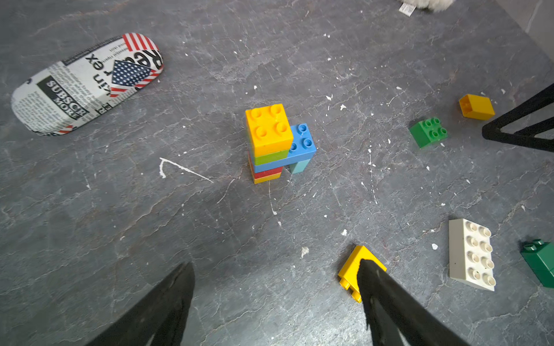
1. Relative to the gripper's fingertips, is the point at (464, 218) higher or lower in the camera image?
higher
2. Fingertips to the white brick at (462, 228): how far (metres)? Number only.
0.252
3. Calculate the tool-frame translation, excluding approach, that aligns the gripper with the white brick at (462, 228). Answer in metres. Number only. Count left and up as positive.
-0.216, -0.075
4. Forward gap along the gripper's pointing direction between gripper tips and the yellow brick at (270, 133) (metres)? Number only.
0.082
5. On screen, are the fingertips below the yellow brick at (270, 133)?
yes
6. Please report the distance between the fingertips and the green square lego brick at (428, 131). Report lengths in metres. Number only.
0.288
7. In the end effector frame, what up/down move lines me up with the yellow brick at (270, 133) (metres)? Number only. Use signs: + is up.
0.041
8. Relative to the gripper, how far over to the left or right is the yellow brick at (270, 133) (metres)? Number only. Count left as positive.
0.005
